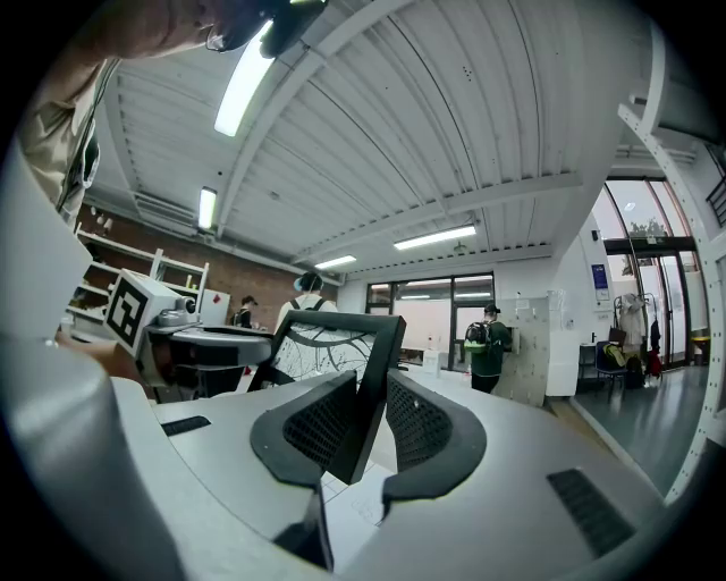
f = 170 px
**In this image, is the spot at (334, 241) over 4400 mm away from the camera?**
no

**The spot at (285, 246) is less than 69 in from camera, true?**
no

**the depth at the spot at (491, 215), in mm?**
The depth is 2085 mm.

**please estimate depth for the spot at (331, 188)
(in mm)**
I'd estimate 2066 mm.

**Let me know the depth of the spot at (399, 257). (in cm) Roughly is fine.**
It's about 409 cm away.

